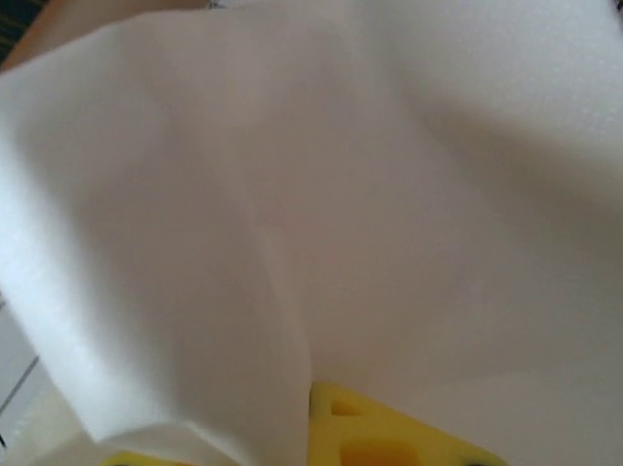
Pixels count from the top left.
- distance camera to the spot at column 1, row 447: 47.3 centimeters.
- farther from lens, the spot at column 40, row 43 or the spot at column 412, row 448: The spot at column 40, row 43.
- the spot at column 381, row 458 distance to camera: 7.2 centimeters.
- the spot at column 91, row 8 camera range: 55.6 centimeters.
